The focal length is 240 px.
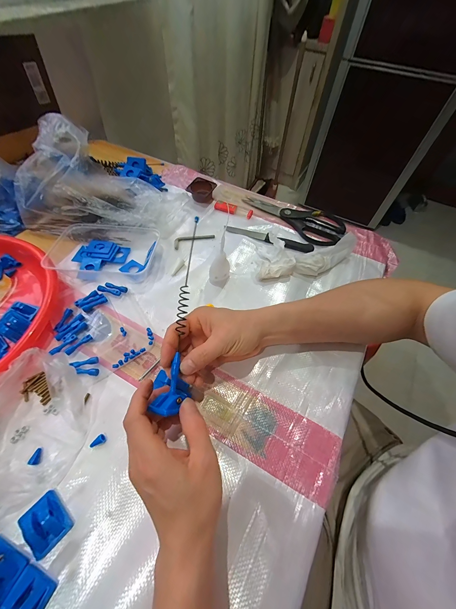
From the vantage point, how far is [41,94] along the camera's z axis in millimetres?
556

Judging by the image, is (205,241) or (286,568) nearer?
(286,568)

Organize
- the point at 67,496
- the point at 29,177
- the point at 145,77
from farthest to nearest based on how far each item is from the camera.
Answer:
the point at 145,77, the point at 29,177, the point at 67,496

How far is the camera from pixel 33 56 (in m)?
0.502

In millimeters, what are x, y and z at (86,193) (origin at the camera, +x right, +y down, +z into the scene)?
(-238, -186, 396)

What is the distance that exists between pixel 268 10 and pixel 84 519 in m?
1.828

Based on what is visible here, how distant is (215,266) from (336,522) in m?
0.450

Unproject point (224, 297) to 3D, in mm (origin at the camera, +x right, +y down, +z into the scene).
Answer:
(-7, -12, 396)

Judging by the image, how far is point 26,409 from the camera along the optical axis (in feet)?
0.963

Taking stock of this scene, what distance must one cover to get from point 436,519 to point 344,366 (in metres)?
0.165

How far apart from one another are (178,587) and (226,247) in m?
0.426

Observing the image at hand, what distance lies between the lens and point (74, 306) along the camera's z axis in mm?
369

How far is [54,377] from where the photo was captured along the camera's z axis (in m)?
0.287

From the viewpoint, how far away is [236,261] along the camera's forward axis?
0.443 metres

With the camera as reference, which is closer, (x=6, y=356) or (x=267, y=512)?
(x=267, y=512)

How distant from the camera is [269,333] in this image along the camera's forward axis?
0.297 meters

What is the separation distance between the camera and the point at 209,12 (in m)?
0.859

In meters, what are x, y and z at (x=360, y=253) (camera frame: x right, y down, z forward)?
(0.261, -0.100, 0.463)

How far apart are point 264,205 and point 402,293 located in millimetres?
327

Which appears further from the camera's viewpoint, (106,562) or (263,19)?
(263,19)

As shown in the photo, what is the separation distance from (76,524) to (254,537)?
18.1 cm

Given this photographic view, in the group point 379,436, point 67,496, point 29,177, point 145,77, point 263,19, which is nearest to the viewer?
point 67,496

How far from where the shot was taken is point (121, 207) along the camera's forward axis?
1.338 feet
